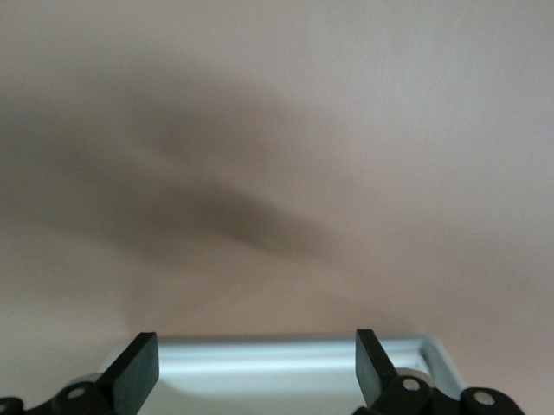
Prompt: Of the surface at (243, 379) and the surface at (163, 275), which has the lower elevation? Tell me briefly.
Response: Of the surface at (243, 379) and the surface at (163, 275), the surface at (163, 275) is lower.

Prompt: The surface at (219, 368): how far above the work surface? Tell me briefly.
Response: Measured up from the work surface, the surface at (219, 368) is at 0.025 m.

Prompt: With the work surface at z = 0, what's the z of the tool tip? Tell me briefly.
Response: To bring its tips level with the work surface, the hand must descend 0.110 m.

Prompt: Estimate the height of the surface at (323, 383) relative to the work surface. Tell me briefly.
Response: The surface at (323, 383) is 0.029 m above the work surface.

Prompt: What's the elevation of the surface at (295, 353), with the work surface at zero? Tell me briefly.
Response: Measured up from the work surface, the surface at (295, 353) is at 0.016 m.

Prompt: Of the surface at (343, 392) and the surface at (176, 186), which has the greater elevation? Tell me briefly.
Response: Of the surface at (343, 392) and the surface at (176, 186), the surface at (343, 392) is higher.

